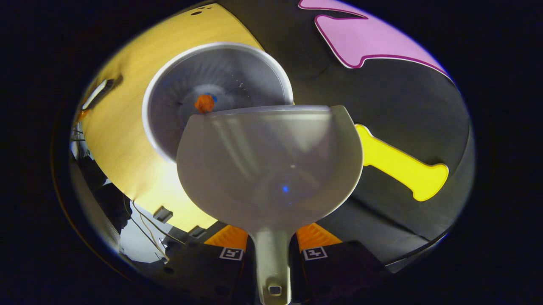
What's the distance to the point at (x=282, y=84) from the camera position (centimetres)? 19.1 centimetres
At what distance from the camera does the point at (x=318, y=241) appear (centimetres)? 8.0 centimetres
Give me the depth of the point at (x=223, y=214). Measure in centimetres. 11.5 centimetres
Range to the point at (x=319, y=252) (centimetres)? 6.1 centimetres
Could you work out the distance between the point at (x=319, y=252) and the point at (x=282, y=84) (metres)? 0.240 metres
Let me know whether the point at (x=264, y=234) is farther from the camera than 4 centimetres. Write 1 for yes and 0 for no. 1
